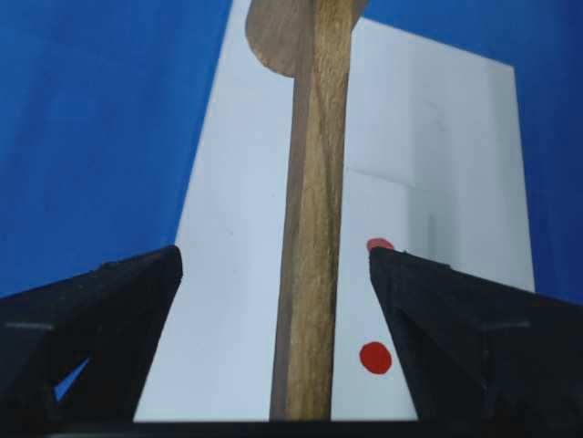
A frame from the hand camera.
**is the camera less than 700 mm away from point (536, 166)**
Yes.

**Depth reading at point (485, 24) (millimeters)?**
450 mm.

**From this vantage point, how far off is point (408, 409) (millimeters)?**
275 mm.

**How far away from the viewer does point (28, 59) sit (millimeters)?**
329 mm.

